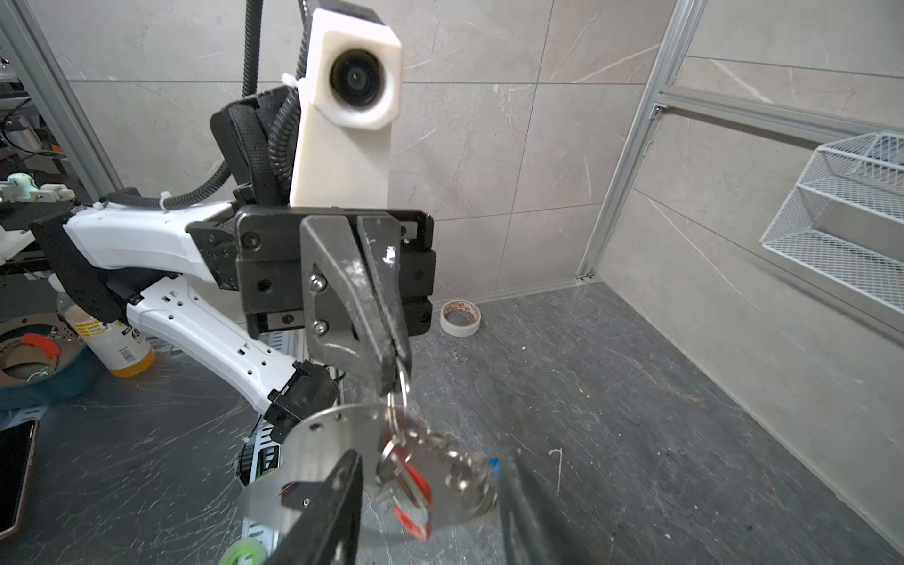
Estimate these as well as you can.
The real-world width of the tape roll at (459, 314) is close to 9.2 cm.
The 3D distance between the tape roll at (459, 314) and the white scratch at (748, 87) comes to 64.8 cm.
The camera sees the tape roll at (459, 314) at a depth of 73.3 cm.
